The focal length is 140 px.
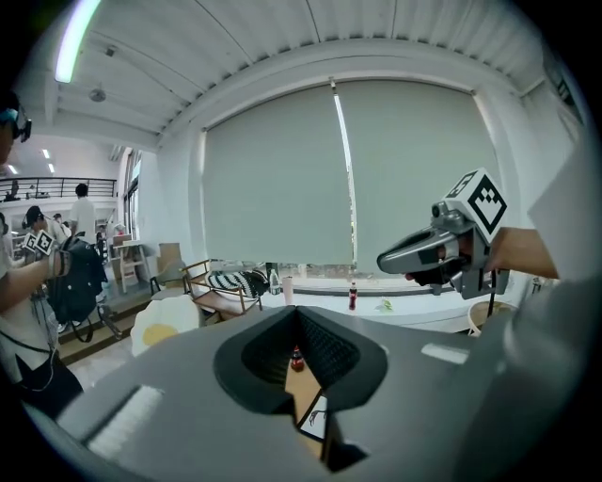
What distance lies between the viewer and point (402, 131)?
906 millimetres

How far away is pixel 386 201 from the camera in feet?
3.432

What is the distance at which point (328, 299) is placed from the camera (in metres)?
1.302

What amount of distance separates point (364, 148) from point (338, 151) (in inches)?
9.08

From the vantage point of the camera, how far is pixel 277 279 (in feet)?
4.140

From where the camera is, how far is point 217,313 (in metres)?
1.461

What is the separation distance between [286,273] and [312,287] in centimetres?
36.1

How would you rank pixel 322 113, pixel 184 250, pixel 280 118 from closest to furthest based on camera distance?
pixel 322 113 < pixel 280 118 < pixel 184 250

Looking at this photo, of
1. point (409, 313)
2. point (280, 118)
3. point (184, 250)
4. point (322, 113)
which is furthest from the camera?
point (184, 250)

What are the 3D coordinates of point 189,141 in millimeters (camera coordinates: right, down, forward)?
(-1445, -1285, 1364)

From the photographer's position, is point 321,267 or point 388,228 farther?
point 321,267

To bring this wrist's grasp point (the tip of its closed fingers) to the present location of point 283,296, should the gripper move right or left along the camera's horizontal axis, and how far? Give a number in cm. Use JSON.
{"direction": "left", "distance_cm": 17.6}

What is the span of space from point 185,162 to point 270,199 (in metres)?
1.340

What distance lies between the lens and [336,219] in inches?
46.52

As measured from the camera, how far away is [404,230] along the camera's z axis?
1.026 meters

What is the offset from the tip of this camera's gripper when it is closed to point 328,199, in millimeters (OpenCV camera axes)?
(244, -398, 1067)

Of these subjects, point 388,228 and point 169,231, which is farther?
point 169,231

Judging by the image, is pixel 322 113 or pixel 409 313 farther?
pixel 322 113

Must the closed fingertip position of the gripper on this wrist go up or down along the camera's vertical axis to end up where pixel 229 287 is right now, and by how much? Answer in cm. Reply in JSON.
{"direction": "down", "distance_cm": 30.8}

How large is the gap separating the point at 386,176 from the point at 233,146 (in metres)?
1.631

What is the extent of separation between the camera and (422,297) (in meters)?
1.050

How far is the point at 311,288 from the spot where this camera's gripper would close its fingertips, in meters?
1.451

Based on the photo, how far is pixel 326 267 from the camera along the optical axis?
150.6 centimetres

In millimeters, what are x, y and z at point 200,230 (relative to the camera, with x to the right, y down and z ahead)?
(-1287, -117, 1635)

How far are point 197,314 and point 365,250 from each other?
63.81 inches

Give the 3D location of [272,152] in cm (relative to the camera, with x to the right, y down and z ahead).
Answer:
(-26.9, -85.7, 126.9)

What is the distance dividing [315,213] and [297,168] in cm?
45.3
